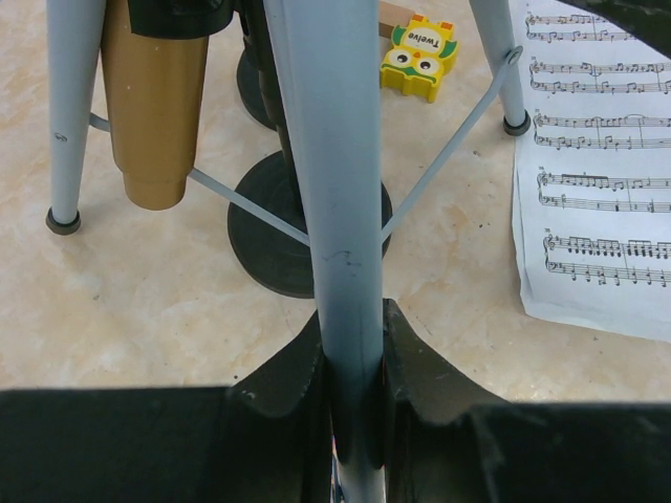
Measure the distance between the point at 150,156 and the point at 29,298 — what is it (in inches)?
7.62

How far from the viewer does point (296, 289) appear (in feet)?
0.967

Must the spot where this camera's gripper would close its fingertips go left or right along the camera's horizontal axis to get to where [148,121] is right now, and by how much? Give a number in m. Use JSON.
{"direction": "left", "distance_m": 0.077}

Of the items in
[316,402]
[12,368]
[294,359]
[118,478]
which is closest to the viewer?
[118,478]

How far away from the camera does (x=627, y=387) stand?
0.876 feet

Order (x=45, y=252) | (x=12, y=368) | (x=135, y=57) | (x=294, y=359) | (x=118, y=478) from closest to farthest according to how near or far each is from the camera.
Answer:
(x=118, y=478) → (x=294, y=359) → (x=135, y=57) → (x=12, y=368) → (x=45, y=252)

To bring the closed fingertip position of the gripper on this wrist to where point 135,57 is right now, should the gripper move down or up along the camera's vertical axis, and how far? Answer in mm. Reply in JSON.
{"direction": "up", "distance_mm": 86}

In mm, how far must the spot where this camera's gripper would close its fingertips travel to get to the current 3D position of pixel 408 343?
47

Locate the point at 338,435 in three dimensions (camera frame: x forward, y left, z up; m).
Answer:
(0.105, -0.001, -0.043)

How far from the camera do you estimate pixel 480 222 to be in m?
0.315

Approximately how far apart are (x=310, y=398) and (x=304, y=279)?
223 mm

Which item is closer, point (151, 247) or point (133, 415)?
point (133, 415)

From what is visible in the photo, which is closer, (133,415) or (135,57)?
(133,415)

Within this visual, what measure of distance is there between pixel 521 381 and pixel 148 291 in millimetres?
247

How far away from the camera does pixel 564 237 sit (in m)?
0.306

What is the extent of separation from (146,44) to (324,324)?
12.2 centimetres

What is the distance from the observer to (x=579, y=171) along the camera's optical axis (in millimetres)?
325

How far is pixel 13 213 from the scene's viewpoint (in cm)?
33.4

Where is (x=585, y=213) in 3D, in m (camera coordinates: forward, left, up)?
(0.312, -0.178, 0.027)

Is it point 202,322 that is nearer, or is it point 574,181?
point 202,322

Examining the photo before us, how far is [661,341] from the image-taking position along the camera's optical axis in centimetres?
27.6

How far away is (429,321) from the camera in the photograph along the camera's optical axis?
29.0 cm

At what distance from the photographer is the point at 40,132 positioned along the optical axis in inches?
14.21

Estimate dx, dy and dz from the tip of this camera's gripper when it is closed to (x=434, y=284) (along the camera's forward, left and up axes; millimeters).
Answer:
(150, -58, -3)

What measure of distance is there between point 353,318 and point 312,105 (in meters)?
0.041

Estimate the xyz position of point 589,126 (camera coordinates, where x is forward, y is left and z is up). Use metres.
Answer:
(0.338, -0.197, 0.097)

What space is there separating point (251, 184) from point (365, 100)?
0.263m
